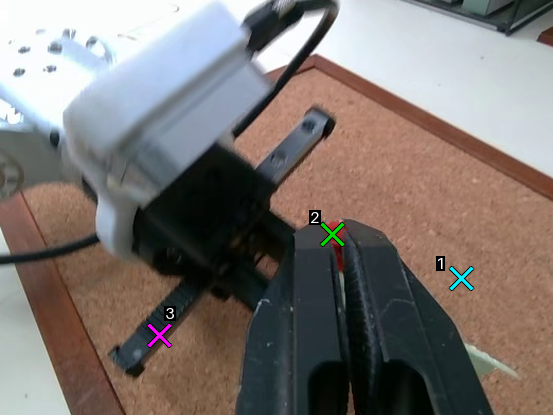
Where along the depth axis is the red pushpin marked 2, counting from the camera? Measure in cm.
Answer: The distance between the lens and the red pushpin marked 2 is 8.7 centimetres.
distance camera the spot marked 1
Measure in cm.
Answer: Seen from the camera, the spot marked 1 lies at a depth of 21.5 centimetres.
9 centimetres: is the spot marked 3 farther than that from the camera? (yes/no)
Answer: Yes
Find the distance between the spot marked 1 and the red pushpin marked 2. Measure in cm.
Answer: A string stretched from the spot marked 1 to the red pushpin marked 2 would measure 15.7 centimetres.
